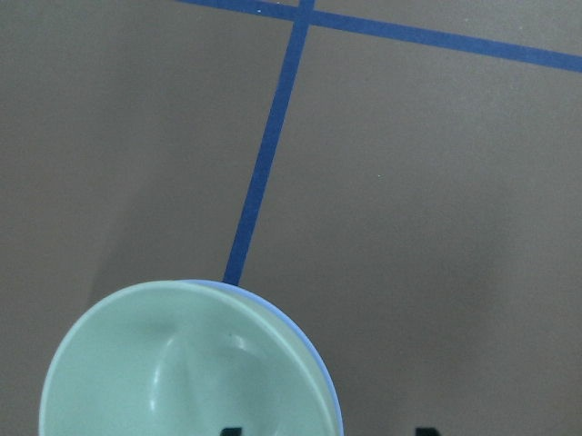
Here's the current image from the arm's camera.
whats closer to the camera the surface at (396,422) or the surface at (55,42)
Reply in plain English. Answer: Going with the surface at (396,422).
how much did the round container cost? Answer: can't tell from the photo
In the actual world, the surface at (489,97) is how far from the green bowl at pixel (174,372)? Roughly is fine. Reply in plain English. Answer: Around 24 centimeters, point to point.
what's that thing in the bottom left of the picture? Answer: it looks like a pale green round bowl or cup, with a bluish rim showing behind it.
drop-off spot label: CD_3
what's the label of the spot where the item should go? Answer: CD_3
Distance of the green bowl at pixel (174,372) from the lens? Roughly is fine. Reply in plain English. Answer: Estimated at 23 centimeters.
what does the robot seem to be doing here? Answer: it seems to be reaching toward or handling a round container on a grey surface, though the exact task isn't clear.
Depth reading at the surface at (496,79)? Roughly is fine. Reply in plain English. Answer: I'd say 25 centimeters.
